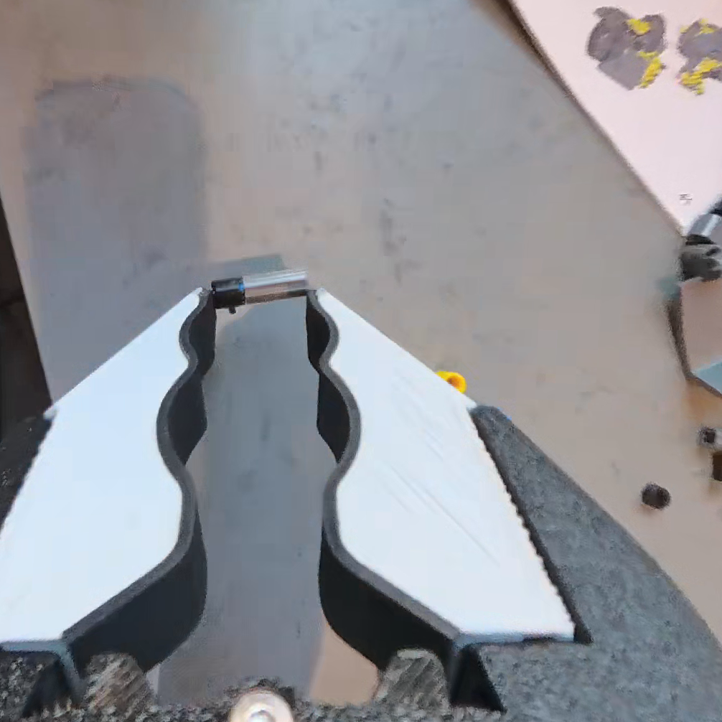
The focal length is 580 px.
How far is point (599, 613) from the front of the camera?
7.1 centimetres

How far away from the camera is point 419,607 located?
6.8cm

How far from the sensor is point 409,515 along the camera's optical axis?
79 mm

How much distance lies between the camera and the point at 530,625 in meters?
0.07

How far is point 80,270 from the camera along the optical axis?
0.505 feet

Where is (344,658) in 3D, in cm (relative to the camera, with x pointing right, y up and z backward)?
(-0.8, -9.5, -18.6)

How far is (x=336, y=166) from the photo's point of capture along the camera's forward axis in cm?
17.4

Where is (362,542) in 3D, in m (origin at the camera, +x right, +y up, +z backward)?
(-0.001, -0.023, -0.074)

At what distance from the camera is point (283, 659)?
0.592 feet

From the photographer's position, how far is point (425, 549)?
75 millimetres

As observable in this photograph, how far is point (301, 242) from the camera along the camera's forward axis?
0.566 ft

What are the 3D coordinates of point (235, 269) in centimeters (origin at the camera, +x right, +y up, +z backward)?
(-3.9, 2.7, -16.7)
